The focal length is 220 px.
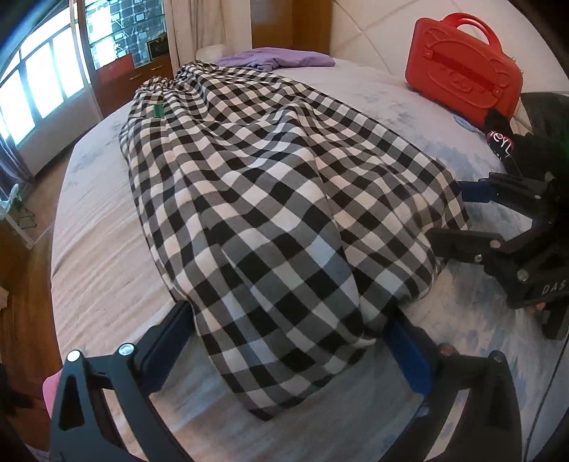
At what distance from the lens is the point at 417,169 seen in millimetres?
134

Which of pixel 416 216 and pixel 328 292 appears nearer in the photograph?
pixel 328 292

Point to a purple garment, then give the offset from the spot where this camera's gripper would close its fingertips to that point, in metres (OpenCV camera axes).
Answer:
(277, 59), offset (-0.013, -0.460, 0.256)

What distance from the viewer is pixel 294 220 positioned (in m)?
0.088

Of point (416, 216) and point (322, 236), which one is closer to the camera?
point (322, 236)

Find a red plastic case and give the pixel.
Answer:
[462,68]

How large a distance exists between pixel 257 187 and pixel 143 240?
0.089 meters

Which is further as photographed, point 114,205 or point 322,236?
point 114,205

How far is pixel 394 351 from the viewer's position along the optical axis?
7.9 centimetres

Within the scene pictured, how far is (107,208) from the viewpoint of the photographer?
146 millimetres

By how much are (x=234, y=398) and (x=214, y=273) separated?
57mm

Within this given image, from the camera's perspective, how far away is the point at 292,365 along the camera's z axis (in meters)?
0.077

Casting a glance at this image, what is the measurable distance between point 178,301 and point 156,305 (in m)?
0.018

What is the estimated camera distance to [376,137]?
0.526ft

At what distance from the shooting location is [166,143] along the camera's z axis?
12.9 centimetres

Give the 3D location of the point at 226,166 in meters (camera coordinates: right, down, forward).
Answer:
(-0.033, -0.042, 0.118)

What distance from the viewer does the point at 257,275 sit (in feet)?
0.269

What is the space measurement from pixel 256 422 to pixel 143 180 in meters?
0.155

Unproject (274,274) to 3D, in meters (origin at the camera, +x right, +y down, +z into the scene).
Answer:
(-0.003, 0.013, 0.082)
